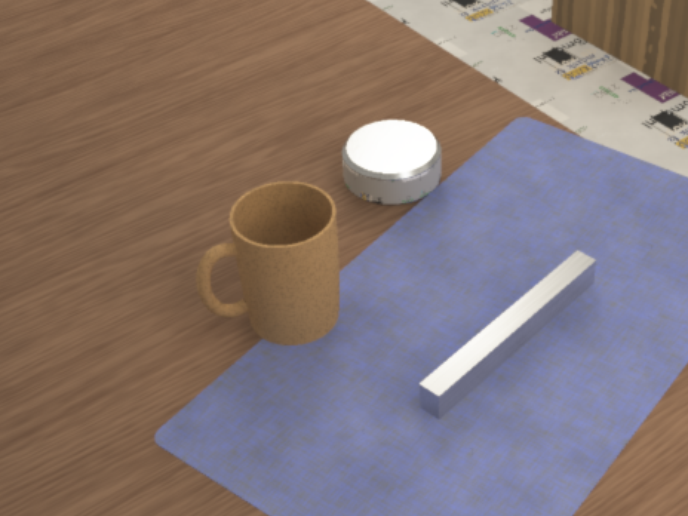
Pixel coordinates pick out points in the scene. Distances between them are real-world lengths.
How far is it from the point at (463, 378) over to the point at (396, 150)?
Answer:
About 25.7 centimetres
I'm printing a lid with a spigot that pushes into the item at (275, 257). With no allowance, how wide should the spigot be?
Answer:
About 7.1 centimetres
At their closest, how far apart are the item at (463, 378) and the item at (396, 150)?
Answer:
About 15.2 centimetres
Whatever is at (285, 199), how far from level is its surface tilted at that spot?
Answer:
About 90°
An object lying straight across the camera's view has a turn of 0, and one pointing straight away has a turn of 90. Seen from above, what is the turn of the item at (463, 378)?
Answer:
About 46°
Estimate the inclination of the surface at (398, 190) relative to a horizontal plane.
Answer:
About 90°
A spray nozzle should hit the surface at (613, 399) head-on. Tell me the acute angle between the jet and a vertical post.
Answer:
About 0°
